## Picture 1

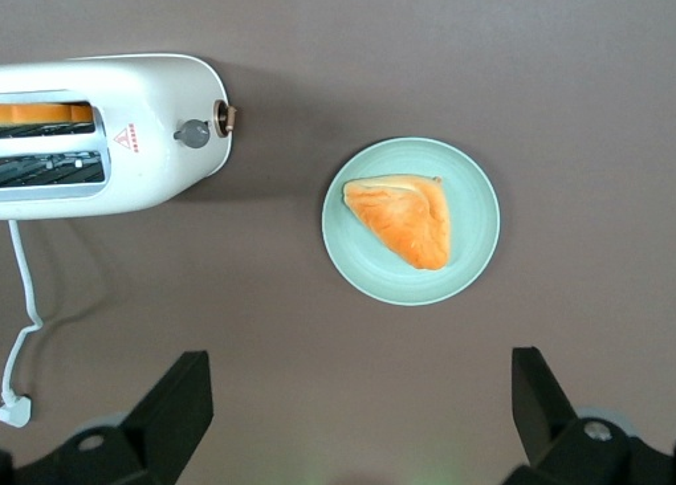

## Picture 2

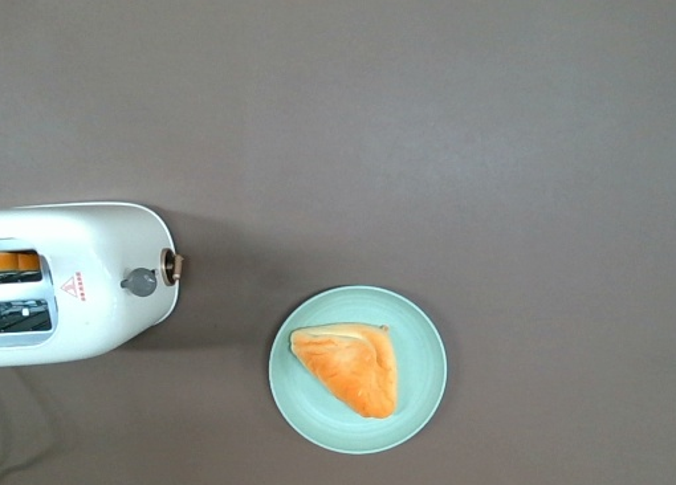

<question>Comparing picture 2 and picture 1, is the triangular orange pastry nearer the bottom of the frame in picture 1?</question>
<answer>No</answer>
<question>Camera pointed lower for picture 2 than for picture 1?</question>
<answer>No</answer>
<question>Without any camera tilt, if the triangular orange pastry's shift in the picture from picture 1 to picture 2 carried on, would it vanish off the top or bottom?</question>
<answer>Bottom</answer>
